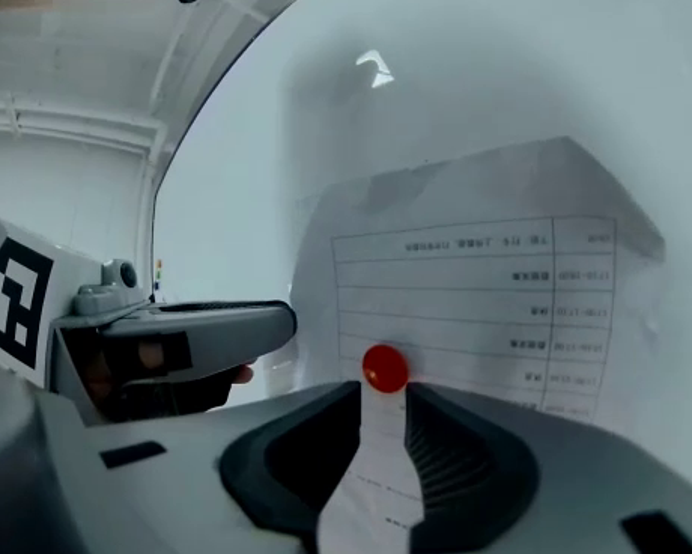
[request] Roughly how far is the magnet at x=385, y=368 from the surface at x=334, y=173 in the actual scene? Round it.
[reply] about 0.14 meters
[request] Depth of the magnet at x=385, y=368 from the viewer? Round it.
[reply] about 0.13 meters
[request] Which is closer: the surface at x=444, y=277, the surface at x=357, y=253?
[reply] the surface at x=444, y=277
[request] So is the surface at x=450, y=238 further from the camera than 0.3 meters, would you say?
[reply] no
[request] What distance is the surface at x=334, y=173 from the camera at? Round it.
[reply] about 0.16 meters
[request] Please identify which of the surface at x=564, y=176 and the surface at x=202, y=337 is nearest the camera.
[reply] the surface at x=564, y=176
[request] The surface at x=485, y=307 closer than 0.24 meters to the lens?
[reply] yes
